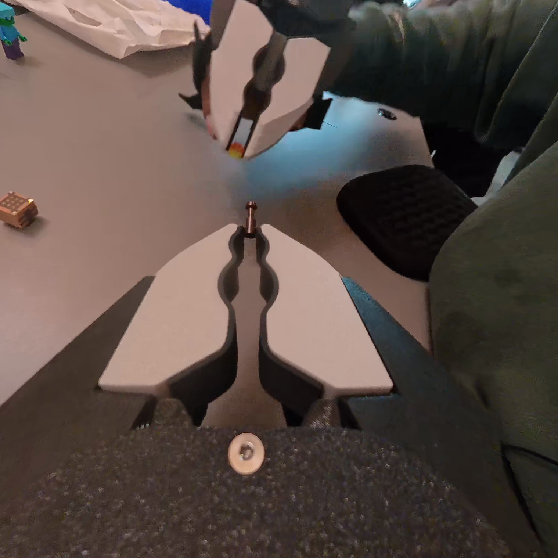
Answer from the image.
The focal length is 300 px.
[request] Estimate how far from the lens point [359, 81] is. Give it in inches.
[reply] 11.0 in
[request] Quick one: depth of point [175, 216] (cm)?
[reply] 22.6 cm
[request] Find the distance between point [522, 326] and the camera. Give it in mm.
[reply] 195 mm
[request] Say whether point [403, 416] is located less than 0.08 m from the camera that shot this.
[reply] Yes
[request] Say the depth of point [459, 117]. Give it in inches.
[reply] 12.7 in
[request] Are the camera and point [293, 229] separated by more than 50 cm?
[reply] No
